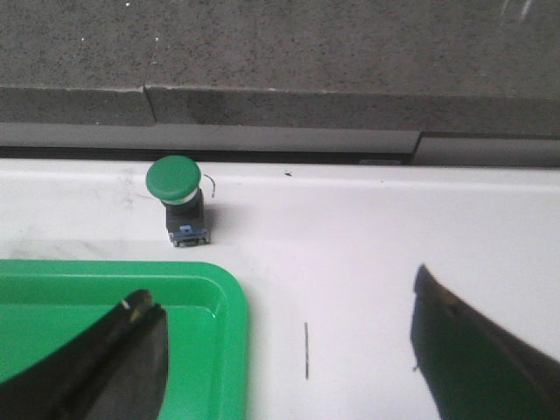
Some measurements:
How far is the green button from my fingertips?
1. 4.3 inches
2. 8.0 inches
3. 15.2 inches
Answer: 2. 8.0 inches
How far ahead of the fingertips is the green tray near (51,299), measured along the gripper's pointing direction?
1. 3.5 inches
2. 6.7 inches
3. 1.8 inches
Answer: 2. 6.7 inches
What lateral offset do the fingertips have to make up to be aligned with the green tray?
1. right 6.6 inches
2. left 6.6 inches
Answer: 2. left 6.6 inches
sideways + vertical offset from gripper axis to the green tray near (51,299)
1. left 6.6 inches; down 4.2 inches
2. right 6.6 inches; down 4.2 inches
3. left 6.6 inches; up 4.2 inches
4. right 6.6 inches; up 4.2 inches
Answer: 1. left 6.6 inches; down 4.2 inches
